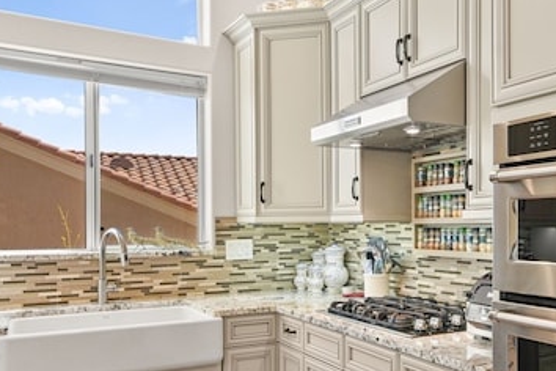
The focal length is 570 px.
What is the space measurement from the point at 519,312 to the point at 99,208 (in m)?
2.54

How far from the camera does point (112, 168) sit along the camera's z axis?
3442 millimetres

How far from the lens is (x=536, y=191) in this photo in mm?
1401

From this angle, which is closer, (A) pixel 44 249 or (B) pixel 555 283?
(B) pixel 555 283

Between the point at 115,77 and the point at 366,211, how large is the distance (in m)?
1.65

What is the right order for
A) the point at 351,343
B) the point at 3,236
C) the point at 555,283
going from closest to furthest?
the point at 555,283
the point at 351,343
the point at 3,236

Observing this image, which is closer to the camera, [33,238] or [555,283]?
[555,283]

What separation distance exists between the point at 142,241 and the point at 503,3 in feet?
8.17

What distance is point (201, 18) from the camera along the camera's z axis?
12.0ft

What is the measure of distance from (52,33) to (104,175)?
77 cm

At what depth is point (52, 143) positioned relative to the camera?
10.9ft

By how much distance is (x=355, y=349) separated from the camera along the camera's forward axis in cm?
227

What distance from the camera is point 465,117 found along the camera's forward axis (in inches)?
86.4

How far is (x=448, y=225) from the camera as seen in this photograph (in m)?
2.70

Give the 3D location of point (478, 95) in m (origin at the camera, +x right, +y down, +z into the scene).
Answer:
(0.76, -0.35, 2.12)

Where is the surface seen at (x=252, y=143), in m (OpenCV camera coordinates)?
(-0.14, -0.23, 3.34)

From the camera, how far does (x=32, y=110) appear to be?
3.31m

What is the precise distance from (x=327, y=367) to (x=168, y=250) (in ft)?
4.48

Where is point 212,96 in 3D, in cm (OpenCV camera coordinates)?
(-38, -53, 359)

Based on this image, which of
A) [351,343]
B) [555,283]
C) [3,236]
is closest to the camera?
[555,283]

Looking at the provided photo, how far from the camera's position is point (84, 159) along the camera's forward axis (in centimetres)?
338

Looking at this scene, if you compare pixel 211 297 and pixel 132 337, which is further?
pixel 211 297

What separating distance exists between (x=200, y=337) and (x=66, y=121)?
1443mm
